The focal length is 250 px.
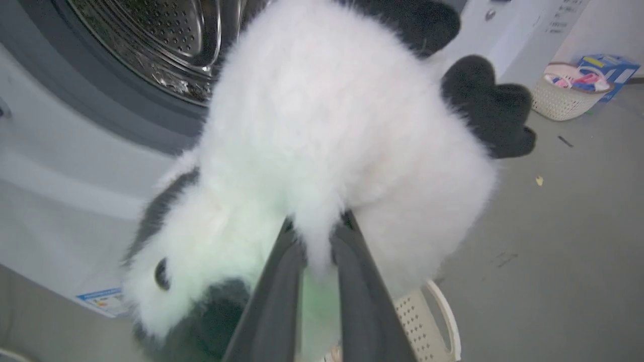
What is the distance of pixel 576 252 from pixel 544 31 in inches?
25.76

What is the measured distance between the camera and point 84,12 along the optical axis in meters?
0.186

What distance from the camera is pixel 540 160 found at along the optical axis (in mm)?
817

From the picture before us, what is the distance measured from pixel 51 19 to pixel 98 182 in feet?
0.451

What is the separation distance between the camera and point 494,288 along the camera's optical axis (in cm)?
50.8

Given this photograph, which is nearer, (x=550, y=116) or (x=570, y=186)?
(x=570, y=186)

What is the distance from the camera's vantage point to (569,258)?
0.566 m

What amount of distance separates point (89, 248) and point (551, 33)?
51.2cm

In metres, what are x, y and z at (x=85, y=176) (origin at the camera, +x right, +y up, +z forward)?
(-0.209, -0.001, 0.215)

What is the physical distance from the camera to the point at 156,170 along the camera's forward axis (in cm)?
23.5

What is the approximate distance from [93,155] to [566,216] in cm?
100.3

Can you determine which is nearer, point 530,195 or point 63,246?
point 63,246

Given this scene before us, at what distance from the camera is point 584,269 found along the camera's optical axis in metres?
0.545

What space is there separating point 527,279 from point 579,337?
129 millimetres

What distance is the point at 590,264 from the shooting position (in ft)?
1.820

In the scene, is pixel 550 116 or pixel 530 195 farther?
pixel 550 116

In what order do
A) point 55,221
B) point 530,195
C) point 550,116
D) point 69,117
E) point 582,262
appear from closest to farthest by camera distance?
point 69,117 → point 55,221 → point 582,262 → point 530,195 → point 550,116

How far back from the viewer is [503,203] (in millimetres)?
675

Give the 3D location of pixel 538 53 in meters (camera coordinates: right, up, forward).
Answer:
(0.215, 0.120, 0.228)

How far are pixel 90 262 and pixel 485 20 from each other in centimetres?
47.9

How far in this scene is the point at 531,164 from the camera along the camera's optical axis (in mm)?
799

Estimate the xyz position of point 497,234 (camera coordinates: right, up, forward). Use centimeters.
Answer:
(45.1, -14.9, 60.5)

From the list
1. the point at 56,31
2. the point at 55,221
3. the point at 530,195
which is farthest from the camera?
the point at 530,195
